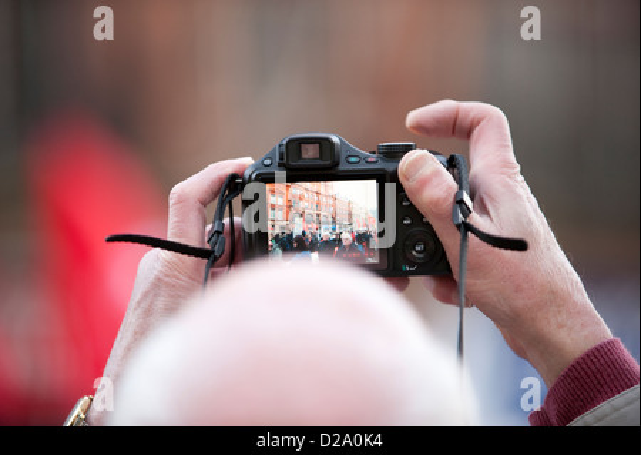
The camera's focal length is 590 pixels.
How far away from the viewer does the digital camera @ column 336, row 207 sit?
=> 313 mm
How far away from the viewer does the camera lcd screen @ column 324, row 221 sit?
=> 311 mm
How far away from the viewer does the camera mode dial @ column 395, row 150 sit?
=> 326 mm
How wide does the hand have to open to take the camera lcd screen @ column 324, row 221?
=> 58 mm
